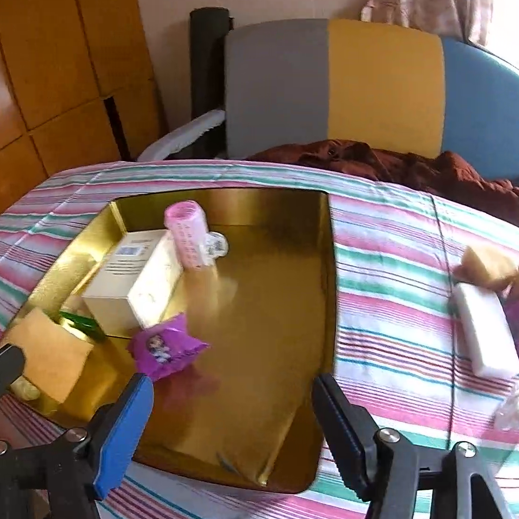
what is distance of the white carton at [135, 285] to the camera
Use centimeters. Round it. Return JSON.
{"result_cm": 22}
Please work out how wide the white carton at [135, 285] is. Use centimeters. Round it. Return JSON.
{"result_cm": 7}
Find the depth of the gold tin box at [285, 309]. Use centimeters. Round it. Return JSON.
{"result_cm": 26}
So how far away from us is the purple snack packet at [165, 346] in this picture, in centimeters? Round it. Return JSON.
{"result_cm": 20}
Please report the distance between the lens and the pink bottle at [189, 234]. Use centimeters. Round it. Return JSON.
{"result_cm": 27}
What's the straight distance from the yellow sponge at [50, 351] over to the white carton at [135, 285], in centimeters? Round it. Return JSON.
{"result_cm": 9}
